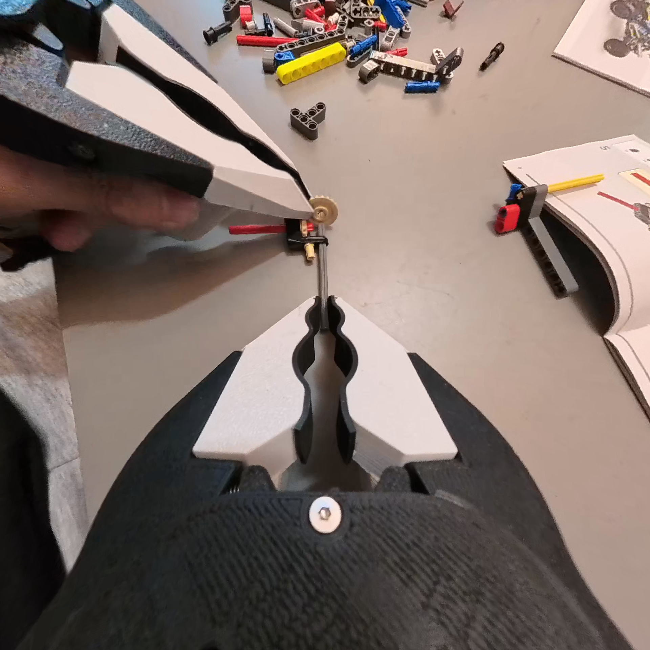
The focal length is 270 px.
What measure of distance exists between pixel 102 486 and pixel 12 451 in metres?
0.067

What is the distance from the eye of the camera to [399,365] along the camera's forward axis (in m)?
0.089

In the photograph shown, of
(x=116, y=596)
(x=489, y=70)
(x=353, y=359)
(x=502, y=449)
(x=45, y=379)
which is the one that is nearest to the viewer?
(x=116, y=596)

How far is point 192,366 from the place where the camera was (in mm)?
144

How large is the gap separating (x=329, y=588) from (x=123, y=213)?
132mm

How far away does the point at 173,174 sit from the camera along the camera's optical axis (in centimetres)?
9.4

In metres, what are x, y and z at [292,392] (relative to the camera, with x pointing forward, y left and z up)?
(0.079, 0.009, -0.020)

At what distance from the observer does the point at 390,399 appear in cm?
7.7

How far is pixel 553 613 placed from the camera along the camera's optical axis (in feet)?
0.129

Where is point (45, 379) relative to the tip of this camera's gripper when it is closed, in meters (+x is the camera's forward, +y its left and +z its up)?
(0.033, 0.190, -0.051)

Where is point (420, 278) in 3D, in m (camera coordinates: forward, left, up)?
(0.161, -0.057, 0.028)

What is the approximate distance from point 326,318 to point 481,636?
0.118m

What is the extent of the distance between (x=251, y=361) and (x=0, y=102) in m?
0.086

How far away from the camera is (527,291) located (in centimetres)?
16.1

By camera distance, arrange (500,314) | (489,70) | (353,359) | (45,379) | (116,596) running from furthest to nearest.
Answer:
1. (489,70)
2. (45,379)
3. (500,314)
4. (353,359)
5. (116,596)

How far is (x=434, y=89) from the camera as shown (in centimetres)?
19.9

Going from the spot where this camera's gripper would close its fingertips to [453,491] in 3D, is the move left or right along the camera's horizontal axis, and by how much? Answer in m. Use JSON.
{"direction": "right", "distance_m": 0.027}

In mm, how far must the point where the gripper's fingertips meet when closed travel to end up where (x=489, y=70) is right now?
228

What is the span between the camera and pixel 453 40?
0.713 ft

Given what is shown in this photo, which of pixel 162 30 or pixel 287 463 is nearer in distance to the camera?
pixel 287 463

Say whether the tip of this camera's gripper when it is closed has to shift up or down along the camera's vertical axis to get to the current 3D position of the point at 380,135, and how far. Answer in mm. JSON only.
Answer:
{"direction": "up", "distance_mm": 117}

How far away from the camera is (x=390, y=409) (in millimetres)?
74

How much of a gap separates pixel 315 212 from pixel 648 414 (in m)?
0.208

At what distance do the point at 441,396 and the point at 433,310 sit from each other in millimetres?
88

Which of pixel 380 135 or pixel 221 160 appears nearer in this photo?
pixel 221 160

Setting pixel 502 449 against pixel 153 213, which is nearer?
pixel 502 449

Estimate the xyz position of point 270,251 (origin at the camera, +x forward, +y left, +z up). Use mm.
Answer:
(163, 33, 44)
